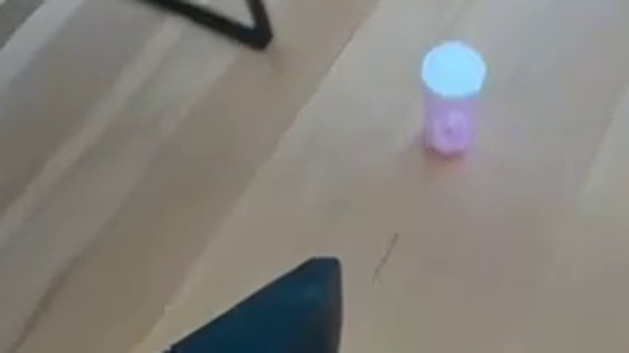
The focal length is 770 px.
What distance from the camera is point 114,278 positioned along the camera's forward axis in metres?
0.362

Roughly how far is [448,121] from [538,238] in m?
0.069

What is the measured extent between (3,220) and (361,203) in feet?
0.551

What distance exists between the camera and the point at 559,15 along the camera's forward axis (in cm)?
39.7

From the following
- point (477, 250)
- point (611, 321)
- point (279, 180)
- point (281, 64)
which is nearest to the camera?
point (611, 321)

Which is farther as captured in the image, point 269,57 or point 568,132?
point 269,57

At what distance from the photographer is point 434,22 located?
0.404 m

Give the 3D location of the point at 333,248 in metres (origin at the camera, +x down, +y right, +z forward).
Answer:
(0.033, 0.010, 0.355)

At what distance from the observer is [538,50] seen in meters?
0.389

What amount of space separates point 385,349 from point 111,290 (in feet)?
0.413

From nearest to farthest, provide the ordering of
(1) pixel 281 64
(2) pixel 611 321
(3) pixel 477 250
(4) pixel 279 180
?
(2) pixel 611 321 < (3) pixel 477 250 < (4) pixel 279 180 < (1) pixel 281 64

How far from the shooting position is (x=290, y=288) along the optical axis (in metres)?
0.099

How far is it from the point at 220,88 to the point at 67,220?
0.097 metres

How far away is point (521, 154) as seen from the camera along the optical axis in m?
0.363

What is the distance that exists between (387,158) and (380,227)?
3.6 cm

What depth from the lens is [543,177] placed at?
35.6 cm

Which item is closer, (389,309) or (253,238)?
(389,309)

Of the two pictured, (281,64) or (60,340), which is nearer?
(60,340)

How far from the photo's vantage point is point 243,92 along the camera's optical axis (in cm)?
39.9

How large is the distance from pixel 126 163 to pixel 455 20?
184 millimetres

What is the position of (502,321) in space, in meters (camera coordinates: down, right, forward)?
(0.064, 0.083, 0.329)

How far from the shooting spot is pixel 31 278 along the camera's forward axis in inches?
14.47

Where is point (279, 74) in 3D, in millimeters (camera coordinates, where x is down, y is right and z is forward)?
(-53, -17, 401)
